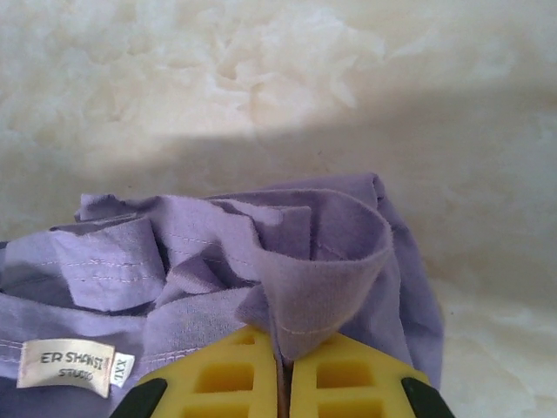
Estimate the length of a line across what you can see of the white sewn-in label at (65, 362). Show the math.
Actual size ≈ 1.7 cm
Endpoints: (63, 385), (69, 338)
Apparent size = √((69 − 63)² + (385 − 338)²) = 47 px
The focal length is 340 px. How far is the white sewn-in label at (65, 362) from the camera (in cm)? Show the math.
Depth = focal length × actual size ÷ apparent size = 340 × 1.7 ÷ 47 = 12.3 cm
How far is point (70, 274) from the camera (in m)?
0.129
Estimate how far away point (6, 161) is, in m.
0.263
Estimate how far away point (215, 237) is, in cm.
11.2
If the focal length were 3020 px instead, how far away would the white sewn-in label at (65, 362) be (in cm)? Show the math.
Depth = focal length × actual size ÷ apparent size = 3020 × 1.7 ÷ 47 = 109.2 cm
